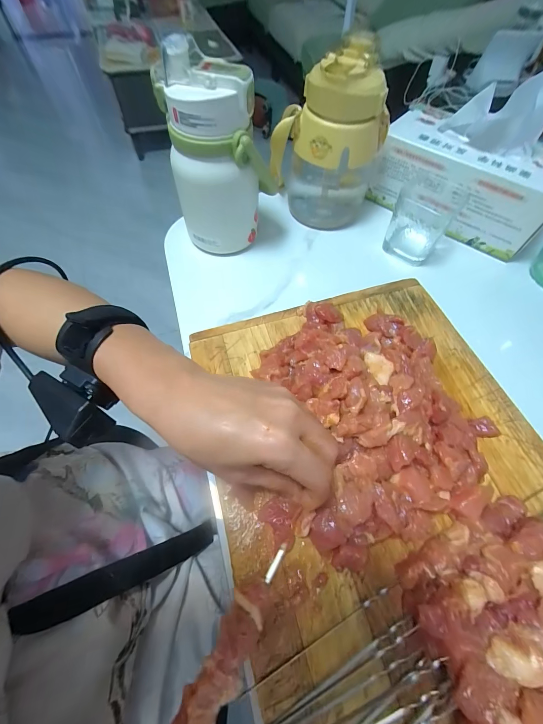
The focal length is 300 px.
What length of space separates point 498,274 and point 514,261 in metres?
0.023

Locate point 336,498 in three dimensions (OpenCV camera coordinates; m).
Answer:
(0.047, 0.099, 0.214)

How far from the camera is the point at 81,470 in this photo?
38.8cm

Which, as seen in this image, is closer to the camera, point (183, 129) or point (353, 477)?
point (353, 477)

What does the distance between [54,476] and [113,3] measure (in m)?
2.342

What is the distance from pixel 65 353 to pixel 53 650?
269 millimetres

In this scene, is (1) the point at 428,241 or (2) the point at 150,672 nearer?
(2) the point at 150,672

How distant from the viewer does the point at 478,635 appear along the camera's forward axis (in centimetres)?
16.9

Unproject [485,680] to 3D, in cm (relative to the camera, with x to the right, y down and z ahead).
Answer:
(11.2, 16.7, 15.5)

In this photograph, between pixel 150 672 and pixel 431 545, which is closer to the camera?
pixel 431 545

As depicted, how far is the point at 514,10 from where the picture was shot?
127.7 centimetres

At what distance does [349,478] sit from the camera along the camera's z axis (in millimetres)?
226

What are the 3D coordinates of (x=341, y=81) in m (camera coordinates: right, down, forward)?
(0.070, -0.280, 0.296)

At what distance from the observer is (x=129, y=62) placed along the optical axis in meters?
1.365

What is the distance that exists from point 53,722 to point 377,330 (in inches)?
17.57

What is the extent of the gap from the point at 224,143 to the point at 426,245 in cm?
30.4

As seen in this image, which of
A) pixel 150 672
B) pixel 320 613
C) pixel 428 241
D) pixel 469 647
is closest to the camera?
pixel 469 647

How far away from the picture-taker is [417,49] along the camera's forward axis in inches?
53.38

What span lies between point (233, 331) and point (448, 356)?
0.724 ft

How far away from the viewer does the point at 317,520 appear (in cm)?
21.3

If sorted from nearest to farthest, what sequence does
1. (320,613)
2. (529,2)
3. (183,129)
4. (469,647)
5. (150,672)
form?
(469,647)
(320,613)
(183,129)
(150,672)
(529,2)

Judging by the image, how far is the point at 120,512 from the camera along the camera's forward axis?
0.370 metres

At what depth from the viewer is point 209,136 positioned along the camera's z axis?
0.289 meters
